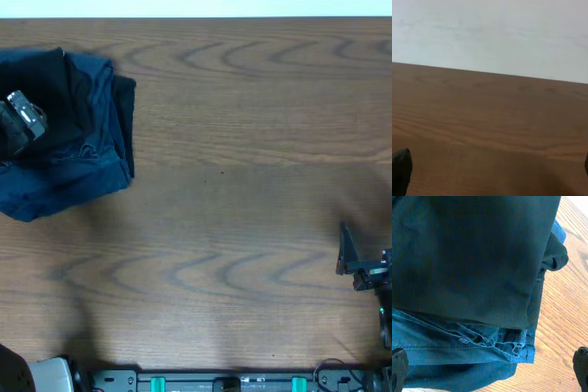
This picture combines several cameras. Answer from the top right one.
> depth of the pale wall at 514,32
Tell me briefly.
The depth of the pale wall at 514,32 is 53.4 centimetres.
> Has the spot at 417,78 got more than 30 centimetres of space between it and the camera? Return a boolean.
true
> For this photo, is the spot at 549,14 or the spot at 403,28 closer to the camera? Answer in a sentence.
Comparing the spot at 549,14 with the spot at 403,28, the nearer to the camera is the spot at 549,14.
> How far back from the lens is the spot at 432,139? Answer in a sentence.
The estimated depth of the spot at 432,139 from the camera is 33.7 centimetres.
> Is the spot at 497,135 further back in the scene than the spot at 429,73? Return a boolean.
false
